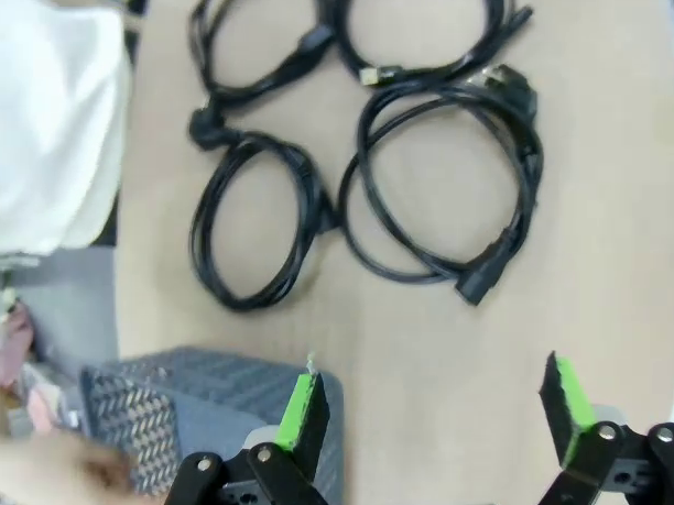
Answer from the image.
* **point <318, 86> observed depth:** 34.4 centimeters.
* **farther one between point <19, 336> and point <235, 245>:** Point <19, 336>.
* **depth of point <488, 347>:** 29.5 centimeters.
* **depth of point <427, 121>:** 31.0 centimeters.
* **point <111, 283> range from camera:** 167.9 centimeters.
